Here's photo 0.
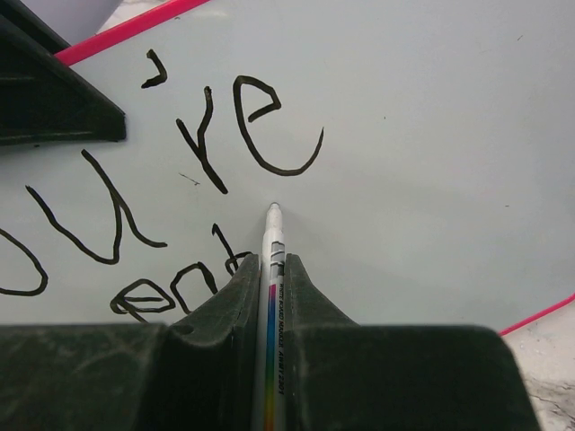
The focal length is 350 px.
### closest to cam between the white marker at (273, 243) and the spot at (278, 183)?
The white marker at (273, 243).

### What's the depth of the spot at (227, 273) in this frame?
0.201 metres.

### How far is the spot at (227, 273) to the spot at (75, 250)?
0.078 metres.

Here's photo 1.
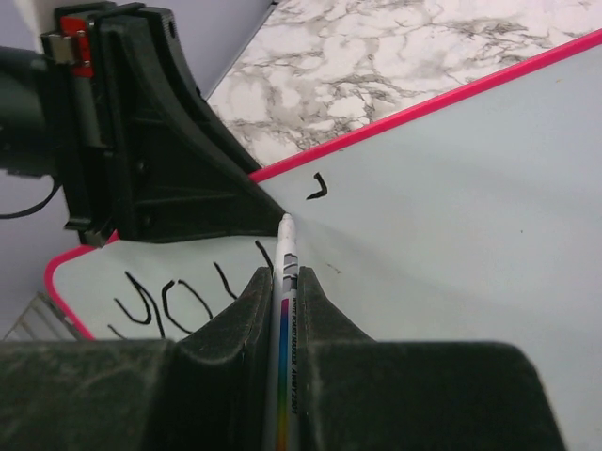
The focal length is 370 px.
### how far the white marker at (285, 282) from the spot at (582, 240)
0.163 metres.

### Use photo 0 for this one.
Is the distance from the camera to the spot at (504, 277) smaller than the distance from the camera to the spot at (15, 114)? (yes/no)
No.

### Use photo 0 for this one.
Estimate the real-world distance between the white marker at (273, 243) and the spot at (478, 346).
0.118 metres.

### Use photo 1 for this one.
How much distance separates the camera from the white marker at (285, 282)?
0.132 metres.

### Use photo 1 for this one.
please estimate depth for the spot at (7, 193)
0.512 metres.

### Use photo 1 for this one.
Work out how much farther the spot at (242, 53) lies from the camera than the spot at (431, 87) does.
0.180 metres.

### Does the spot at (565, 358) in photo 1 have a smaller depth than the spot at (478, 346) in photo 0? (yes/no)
No.

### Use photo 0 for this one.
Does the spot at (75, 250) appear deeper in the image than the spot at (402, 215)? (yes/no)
No.

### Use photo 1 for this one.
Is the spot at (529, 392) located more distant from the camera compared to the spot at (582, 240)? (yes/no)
No.

